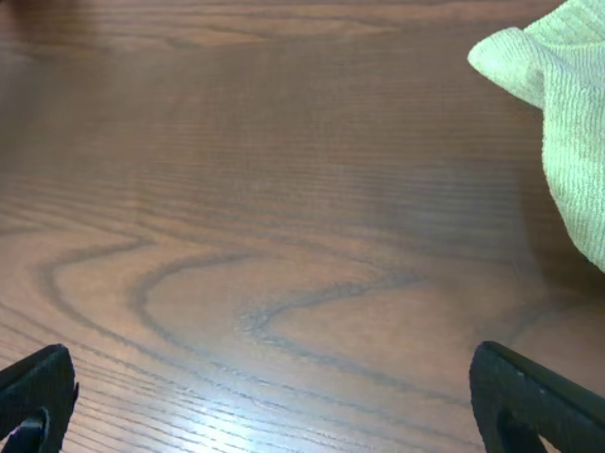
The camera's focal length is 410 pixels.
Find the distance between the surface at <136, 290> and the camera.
11.6 in
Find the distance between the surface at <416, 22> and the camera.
11.8 in
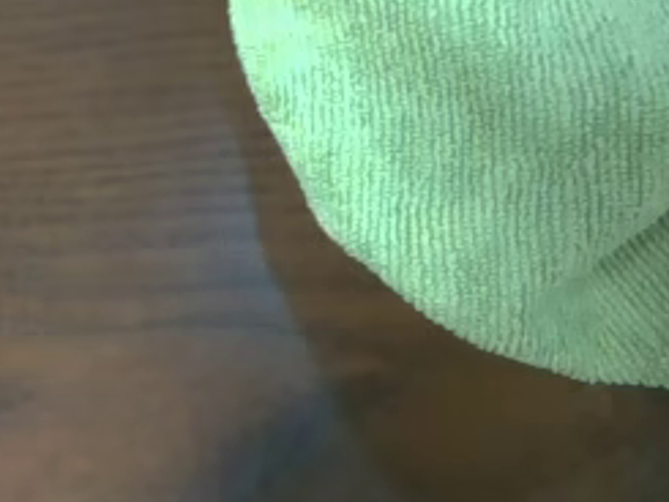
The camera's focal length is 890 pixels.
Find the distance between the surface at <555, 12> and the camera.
6.2 in
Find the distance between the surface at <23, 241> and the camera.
7.9 in
